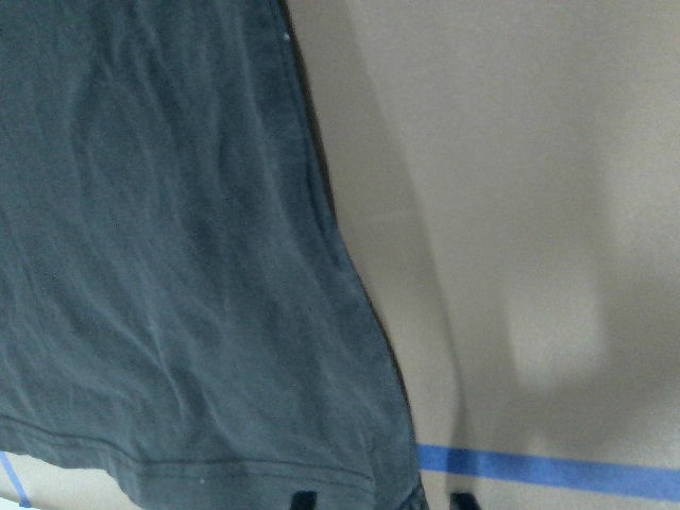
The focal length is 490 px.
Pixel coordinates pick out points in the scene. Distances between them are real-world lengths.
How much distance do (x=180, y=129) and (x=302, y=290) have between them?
61 millimetres

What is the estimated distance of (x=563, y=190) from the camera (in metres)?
0.112

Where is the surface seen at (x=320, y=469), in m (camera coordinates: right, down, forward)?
(-0.007, 0.077, 0.175)

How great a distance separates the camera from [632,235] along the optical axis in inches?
4.33

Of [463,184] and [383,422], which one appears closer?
[463,184]

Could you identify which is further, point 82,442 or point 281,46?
point 82,442

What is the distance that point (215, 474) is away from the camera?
0.661ft

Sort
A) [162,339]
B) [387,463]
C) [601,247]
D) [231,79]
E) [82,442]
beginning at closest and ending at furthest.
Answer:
[601,247] < [231,79] < [387,463] < [162,339] < [82,442]

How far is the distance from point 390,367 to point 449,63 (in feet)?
0.280

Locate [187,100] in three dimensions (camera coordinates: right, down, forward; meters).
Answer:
(-0.045, -0.045, 0.143)

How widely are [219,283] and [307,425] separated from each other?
0.057m

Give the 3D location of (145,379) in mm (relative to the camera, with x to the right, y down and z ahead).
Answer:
(-81, 52, 204)

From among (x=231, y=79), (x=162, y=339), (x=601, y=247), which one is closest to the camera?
(x=601, y=247)

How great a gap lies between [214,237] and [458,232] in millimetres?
78

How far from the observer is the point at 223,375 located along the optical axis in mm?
179

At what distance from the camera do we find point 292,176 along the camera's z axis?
135 mm

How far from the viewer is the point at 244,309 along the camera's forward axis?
162mm

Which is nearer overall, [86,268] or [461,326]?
[461,326]

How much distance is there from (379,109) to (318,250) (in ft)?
0.141

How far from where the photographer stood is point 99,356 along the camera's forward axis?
0.212 meters

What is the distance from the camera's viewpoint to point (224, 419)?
18.8 centimetres

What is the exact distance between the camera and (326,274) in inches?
5.64

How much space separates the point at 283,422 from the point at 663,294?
0.405 feet
